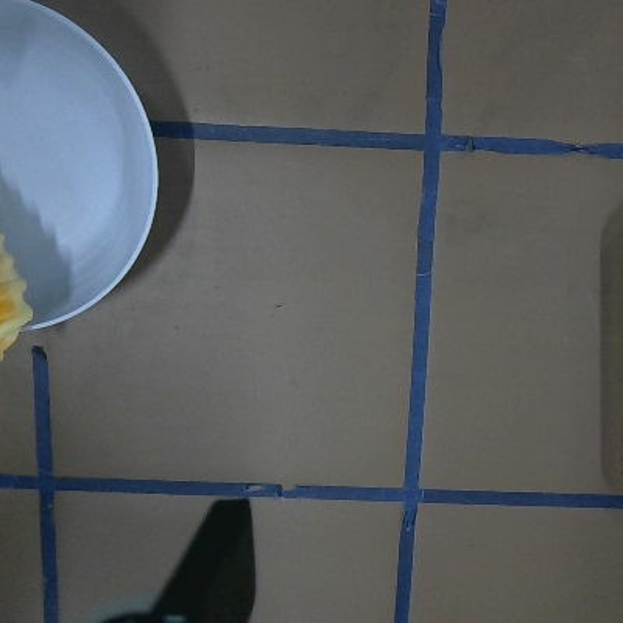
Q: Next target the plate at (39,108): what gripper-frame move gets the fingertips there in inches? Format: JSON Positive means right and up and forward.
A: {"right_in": -9.6, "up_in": 4.7, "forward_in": 11.5}
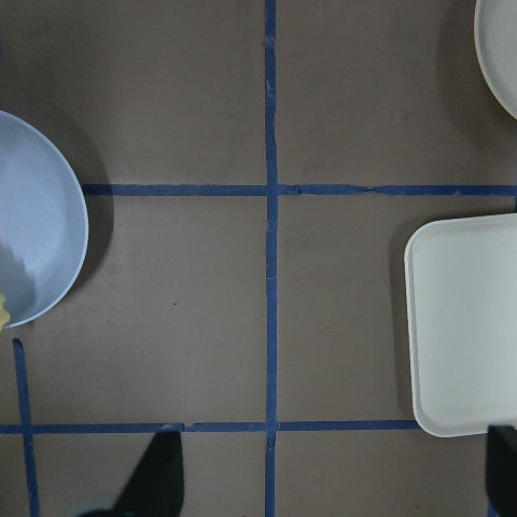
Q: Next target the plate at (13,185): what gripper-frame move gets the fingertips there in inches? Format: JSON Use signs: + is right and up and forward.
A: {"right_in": -10.7, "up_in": 3.8, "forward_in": 12.2}
